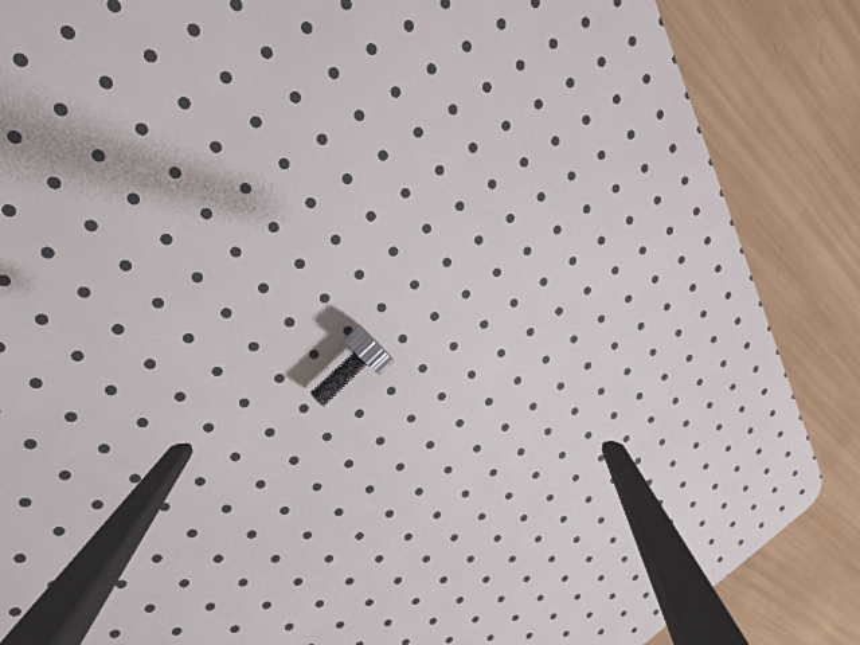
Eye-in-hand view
What's the distance from the claw tips to the bolt? I need it in inches. Round it.
Answer: 3 inches
How do I reposition the tool tip sideways and up or down so it's aimed at the spot at pixel (470, 145)? I need it in inches. Round it.
Answer: Right 1 inch, then up 2 inches
Align with the spot at pixel (581, 286): left or right?
Answer: Right
